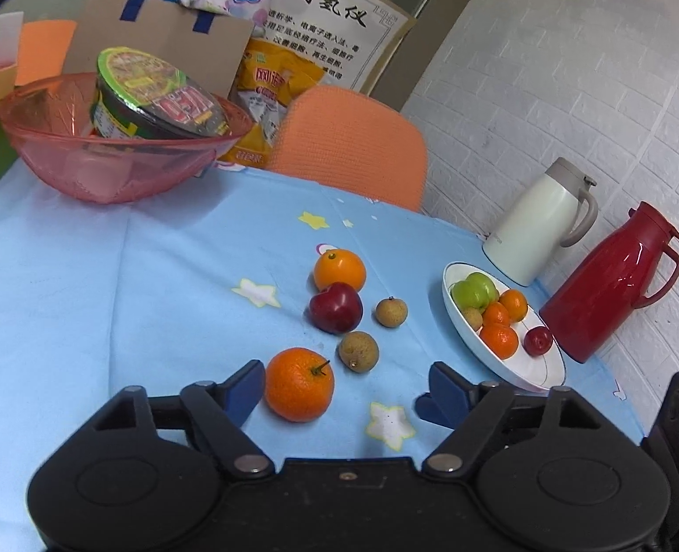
which is nearer, the orange chair at (x=354, y=147) or the white plate at (x=536, y=369)
(A) the white plate (B) the orange chair
-> A
What depth would a depth sensor at the camera report for the spot at (x=617, y=400)?
(A) 1.069 metres (B) 0.406 metres (C) 1.734 metres (D) 0.659 metres
-> B
Is the gap between the camera and the red jug at (x=613, y=283) smaller than 0.6 metres?
(A) Yes (B) No
-> A
Estimate how far the instant-noodle cup at (x=155, y=98) lies from the red apple at (x=336, y=307) in the physical scene.
(A) 0.797 metres (B) 0.234 metres (C) 0.530 metres (D) 0.352 metres
-> B
I'd like the distance from the camera to the spot at (x=324, y=393).
(A) 0.166 metres (B) 0.264 metres
-> A
If you measured from the camera, would the red apple at (x=336, y=307) or the green apple at (x=475, y=290) be closer?
(A) the green apple (B) the red apple
-> B
